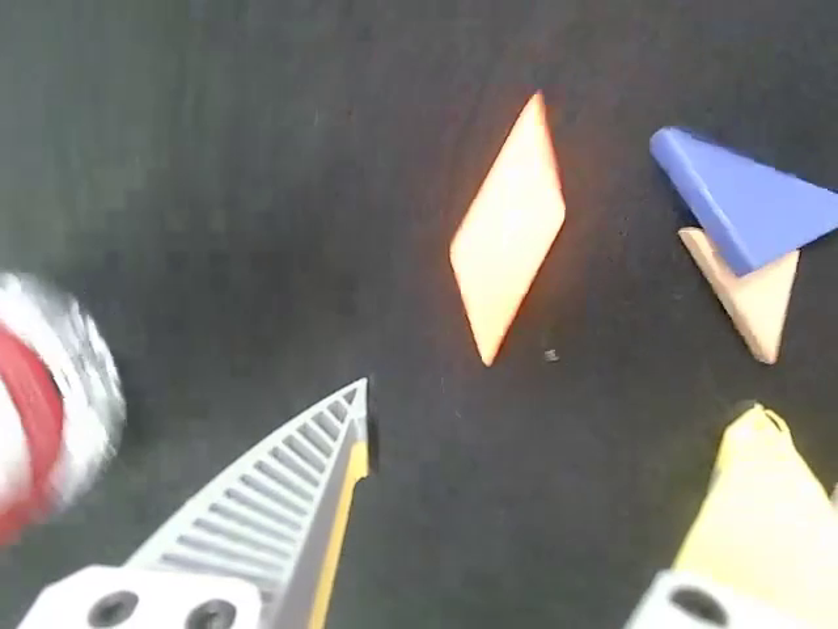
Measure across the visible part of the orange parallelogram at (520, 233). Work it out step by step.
Physical span: about 2.7 cm
Edges: (468, 206), (550, 248)
Span in the image = sqrt((550 - 468)^2 + (248 - 206)^2) = 92 px
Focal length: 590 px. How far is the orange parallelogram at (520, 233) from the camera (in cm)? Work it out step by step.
Distance = focal length * physical span / span in the image = 590 * 2.7 / 92 = 17.3 cm
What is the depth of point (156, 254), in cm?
18.1
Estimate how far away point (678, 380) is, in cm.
18.5
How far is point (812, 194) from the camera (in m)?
0.172
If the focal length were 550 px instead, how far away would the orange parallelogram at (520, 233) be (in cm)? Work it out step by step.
Distance = focal length * physical span / span in the image = 550 * 2.7 / 92 = 16.1 cm
